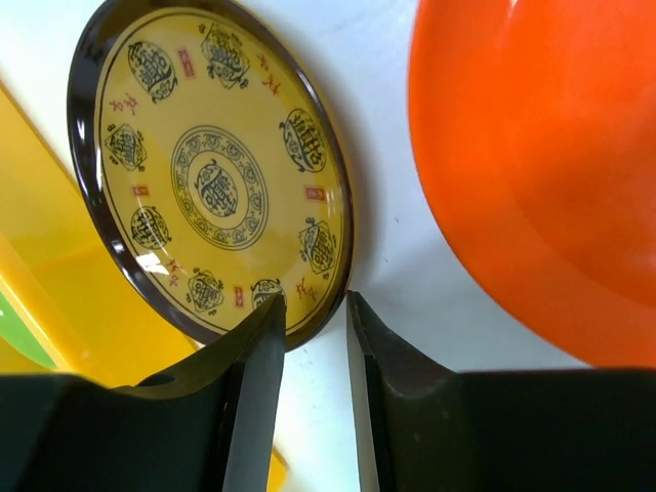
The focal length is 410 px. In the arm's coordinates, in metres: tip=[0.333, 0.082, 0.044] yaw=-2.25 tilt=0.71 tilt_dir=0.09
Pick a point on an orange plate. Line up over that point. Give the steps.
Orange plate: at (534, 91)
Spot straight below the gripper: (317, 299)
Offset right in the picture ≈ 0.060 m
Offset up in the picture ≈ 0.072 m
Picture right, in the arm's axes = (cos(yaw), sin(yaw)) = (cos(-2.25), sin(-2.25)) = (-0.628, -0.778)
Picture up, in the arm's axes = (-sin(yaw), cos(yaw)) = (0.778, -0.628)
Move = offset right · picture right + offset up · picture up = 0.060 · (-0.628, -0.778) + 0.072 · (0.778, -0.628) = (0.018, -0.092) m
Target = tip + move = (0.333, 0.082) + (0.018, -0.092) = (0.351, -0.010) m
Length of the move = √(0.018² + (-0.092)²) = 0.094 m
Already lined up (within 0.02 m)? 0.094 ≥ 0.02, so no
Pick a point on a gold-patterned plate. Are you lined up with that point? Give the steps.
Gold-patterned plate: at (208, 159)
Spot straight below the gripper: (317, 299)
Offset right in the picture ≈ -0.049 m
Offset up in the picture ≈ 0.048 m
Picture right, in the arm's axes = (cos(yaw), sin(yaw)) = (cos(-2.25), sin(-2.25)) = (-0.628, -0.778)
Picture up, in the arm's axes = (-sin(yaw), cos(yaw)) = (0.778, -0.628)
Move = offset right · picture right + offset up · picture up = -0.049 · (-0.628, -0.778) + 0.048 · (0.778, -0.628) = (0.068, 0.008) m
Target = tip + move = (0.333, 0.082) + (0.068, 0.008) = (0.401, 0.090) m
Length of the move = √(0.068² + 0.008²) = 0.068 m
Lined up (within 0.02 m)? 0.068 ≥ 0.02, so no
